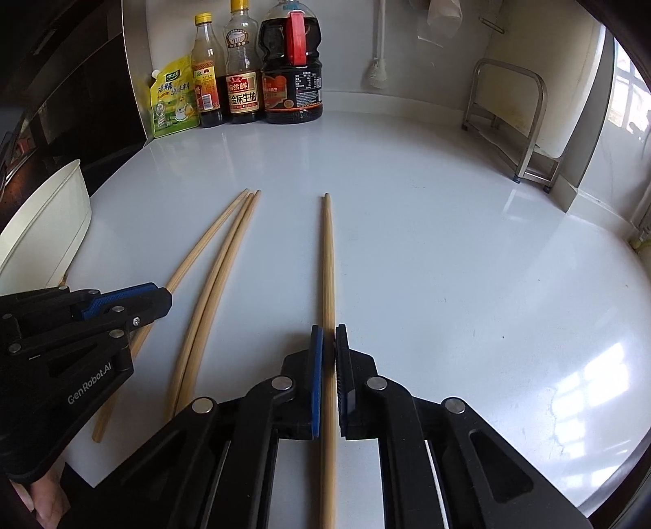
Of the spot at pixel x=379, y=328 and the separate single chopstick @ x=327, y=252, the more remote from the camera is the separate single chopstick @ x=327, y=252.
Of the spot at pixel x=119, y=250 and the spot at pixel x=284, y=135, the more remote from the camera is the spot at pixel x=284, y=135.
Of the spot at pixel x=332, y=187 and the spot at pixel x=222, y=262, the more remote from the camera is the spot at pixel x=332, y=187.
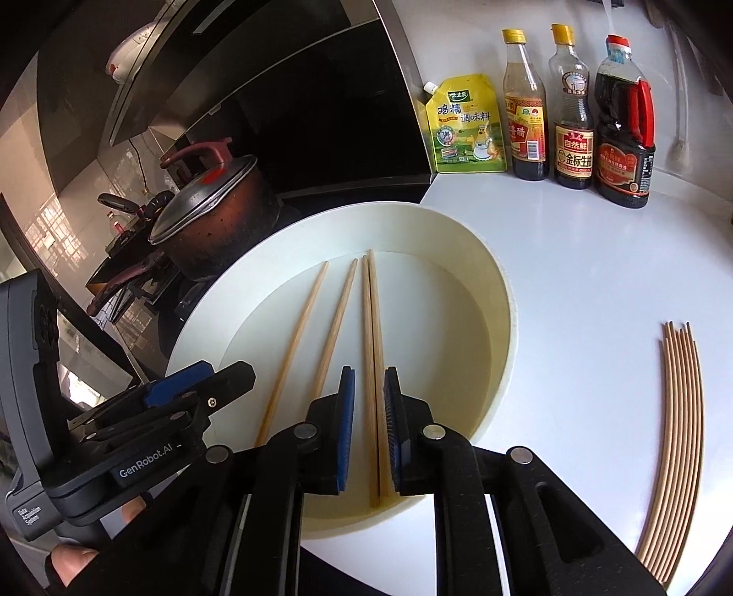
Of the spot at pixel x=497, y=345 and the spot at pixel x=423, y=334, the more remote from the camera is the spot at pixel x=423, y=334.
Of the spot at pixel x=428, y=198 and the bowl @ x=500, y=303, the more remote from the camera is the spot at pixel x=428, y=198.
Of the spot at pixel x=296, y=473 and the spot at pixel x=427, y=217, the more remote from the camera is the spot at pixel x=427, y=217.
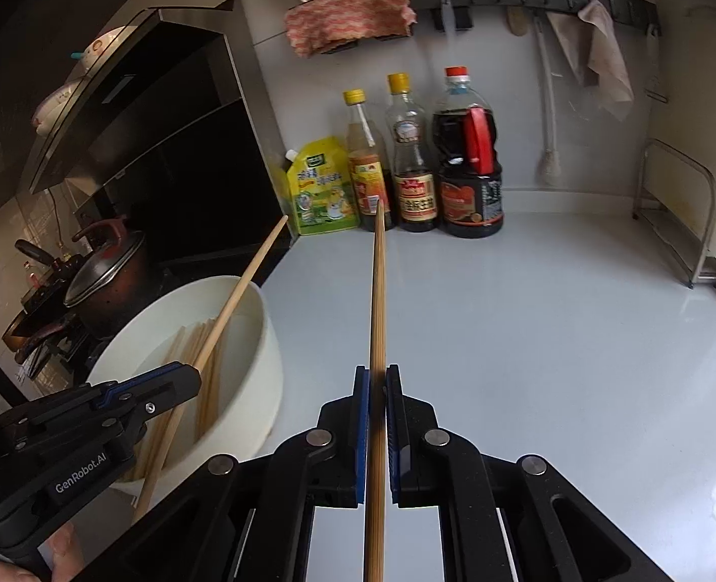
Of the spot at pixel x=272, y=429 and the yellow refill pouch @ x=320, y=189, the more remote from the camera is the yellow refill pouch @ x=320, y=189.
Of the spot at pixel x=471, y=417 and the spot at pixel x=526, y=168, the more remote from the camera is the spot at pixel x=526, y=168.
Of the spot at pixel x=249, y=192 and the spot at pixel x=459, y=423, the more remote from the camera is the spot at pixel x=249, y=192.
